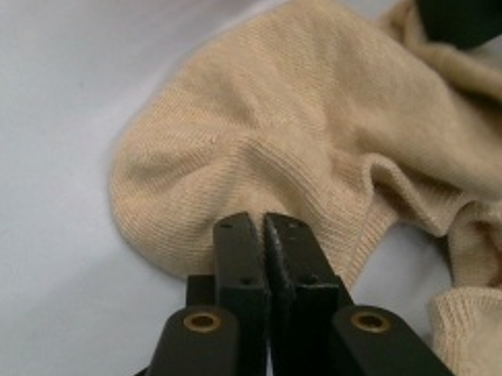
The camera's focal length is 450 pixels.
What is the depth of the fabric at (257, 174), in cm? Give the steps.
True size ~ 10.2 cm
Endpoints: (131, 242), (474, 58)
Size in the image = sqrt((474 - 131)**2 + (242 - 58)**2) = 389 px
Distance from the camera = focal length * true size / size in the image = 450 * 10.2 / 389 = 11.8 cm
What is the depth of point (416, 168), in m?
0.116
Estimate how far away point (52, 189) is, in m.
0.106
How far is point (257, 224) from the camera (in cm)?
9.8
